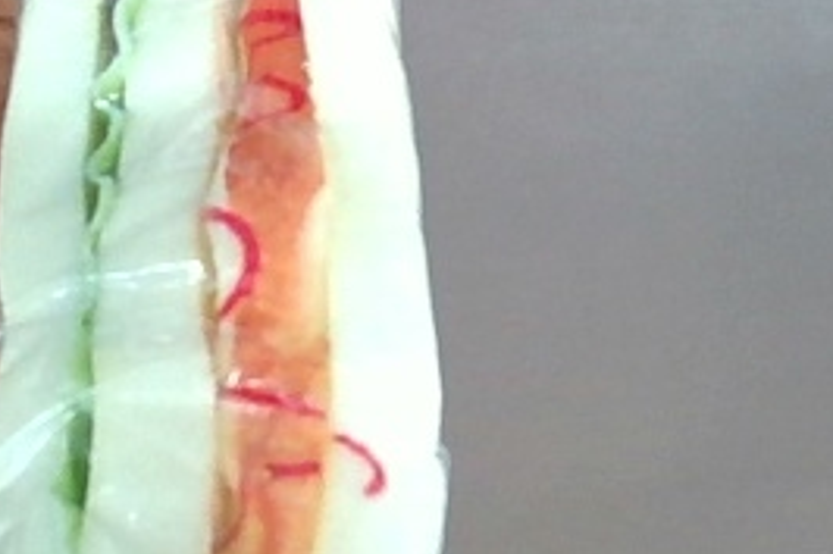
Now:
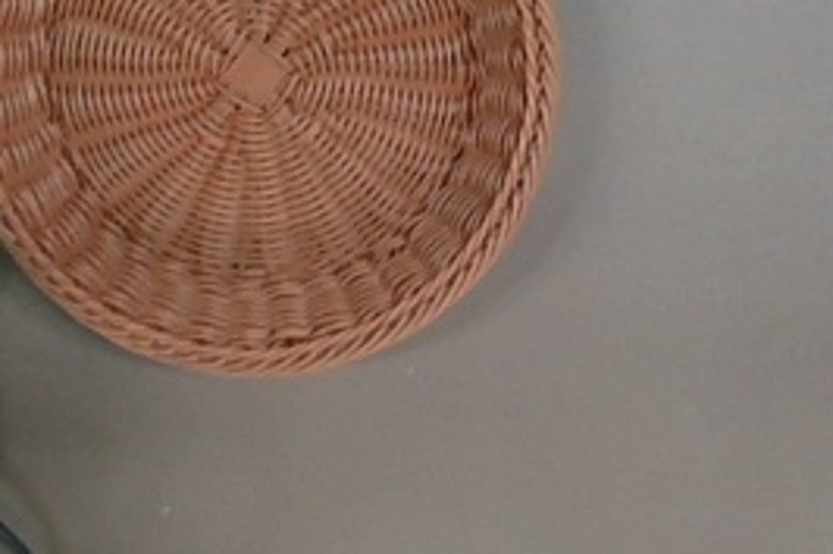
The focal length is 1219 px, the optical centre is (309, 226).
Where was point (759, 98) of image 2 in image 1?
[572, 394]
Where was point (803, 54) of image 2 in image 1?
[628, 338]
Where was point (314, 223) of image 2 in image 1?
out of view
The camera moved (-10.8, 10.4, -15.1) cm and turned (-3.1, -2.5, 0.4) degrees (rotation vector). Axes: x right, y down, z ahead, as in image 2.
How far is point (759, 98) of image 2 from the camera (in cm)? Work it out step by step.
Match in image 1: (572, 394)
Lens distortion: small
Corrected for the turn = (572, 394) rotated by (3.1, 2.5, -0.4) degrees = (627, 327)
Parallax in y = 327 - 98 = 229 px
Pixels from centre = 327 - 226 = 101 px
Depth = (focal length × move down - pixels from centre × move ahead) / parallax = (1219 × 10.4 - 101 × (-15.1)) / 229 = (12677.6 - (-1525.1)) / 229 = 14202.7 / 229 = 62.0 cm
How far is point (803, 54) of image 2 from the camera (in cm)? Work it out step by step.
Match in image 1: (628, 338)
Lens distortion: small
Corrected for the turn = (628, 338) rotated by (3.1, 2.5, -0.4) degrees = (685, 270)
Parallax in y = 270 - 54 = 216 px
Pixels from centre = 270 - 226 = 44 px
Depth = (focal length × move down - pixels from centre × move ahead) / parallax = (1219 × 10.4 - 44 × (-15.1)) / 216 = (12677.6 - (-664.4)) / 216 = 13342 / 216 = 61.8 cm
